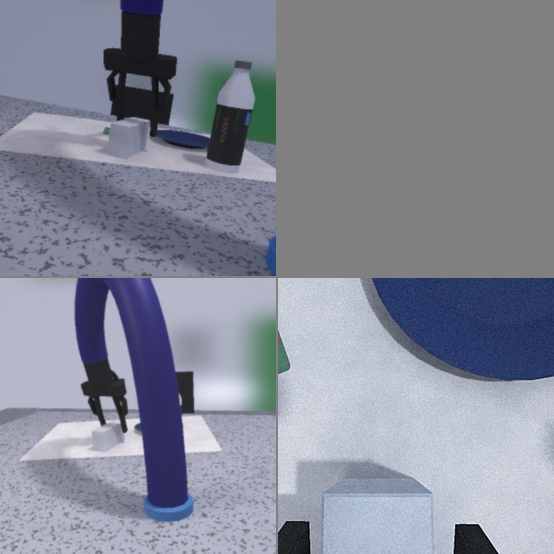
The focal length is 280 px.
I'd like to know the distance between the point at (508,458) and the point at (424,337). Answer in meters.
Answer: approximately 0.082 m
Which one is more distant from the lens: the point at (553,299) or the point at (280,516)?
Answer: the point at (553,299)
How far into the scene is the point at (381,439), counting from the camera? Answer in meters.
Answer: approximately 0.159 m
